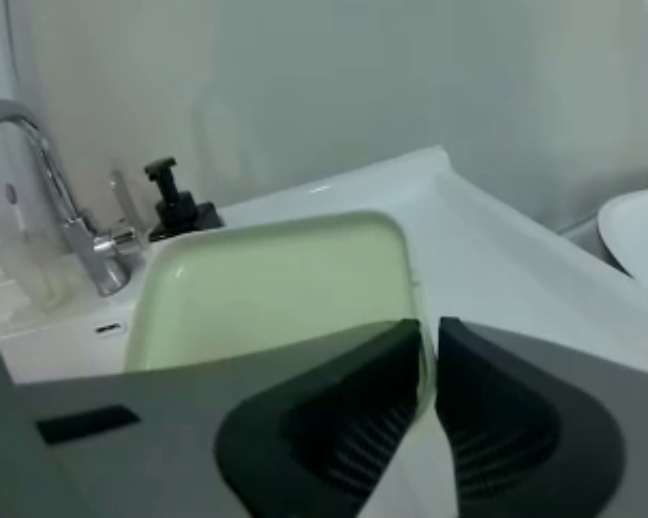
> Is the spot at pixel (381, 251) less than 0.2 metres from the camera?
yep
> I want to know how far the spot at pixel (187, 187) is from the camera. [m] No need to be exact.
0.60
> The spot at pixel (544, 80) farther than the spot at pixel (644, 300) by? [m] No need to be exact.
0.35
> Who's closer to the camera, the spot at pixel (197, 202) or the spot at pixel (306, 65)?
spot at pixel (306, 65)
